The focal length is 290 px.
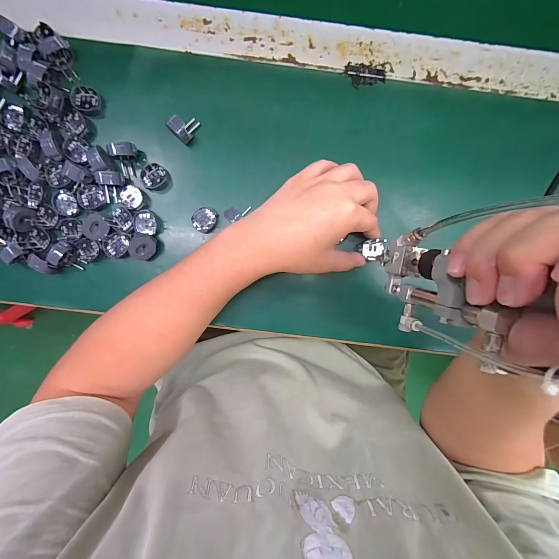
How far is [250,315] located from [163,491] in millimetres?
186

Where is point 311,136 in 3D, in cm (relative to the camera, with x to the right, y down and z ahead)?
(3.5, -16.1, 33.5)

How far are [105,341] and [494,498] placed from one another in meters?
0.379

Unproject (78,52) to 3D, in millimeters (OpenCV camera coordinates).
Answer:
(-216, -242, 305)

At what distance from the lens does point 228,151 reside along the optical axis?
1.060 ft

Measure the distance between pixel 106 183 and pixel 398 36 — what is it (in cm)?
35.2

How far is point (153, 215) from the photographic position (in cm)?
32.2

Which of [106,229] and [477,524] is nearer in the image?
[477,524]

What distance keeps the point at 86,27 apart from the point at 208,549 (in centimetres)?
48.3

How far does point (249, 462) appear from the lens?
251mm

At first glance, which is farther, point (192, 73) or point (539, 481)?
point (192, 73)

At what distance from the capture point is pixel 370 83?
1.073 feet

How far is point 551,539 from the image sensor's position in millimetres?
227

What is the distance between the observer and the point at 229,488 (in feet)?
0.740

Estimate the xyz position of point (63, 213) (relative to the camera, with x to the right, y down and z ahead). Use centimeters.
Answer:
(-23.8, -7.3, 31.1)

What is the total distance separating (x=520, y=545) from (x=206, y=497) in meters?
0.236

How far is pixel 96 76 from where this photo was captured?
0.310 meters

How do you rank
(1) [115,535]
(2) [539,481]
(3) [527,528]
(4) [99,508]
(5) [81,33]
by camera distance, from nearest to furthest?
(1) [115,535], (4) [99,508], (3) [527,528], (2) [539,481], (5) [81,33]

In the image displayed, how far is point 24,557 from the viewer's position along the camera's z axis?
16.6cm

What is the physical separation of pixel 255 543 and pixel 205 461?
75mm

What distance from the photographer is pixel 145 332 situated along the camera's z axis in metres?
0.271

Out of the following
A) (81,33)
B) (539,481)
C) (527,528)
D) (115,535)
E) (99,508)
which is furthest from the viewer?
(81,33)

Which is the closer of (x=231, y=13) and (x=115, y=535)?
(x=115, y=535)
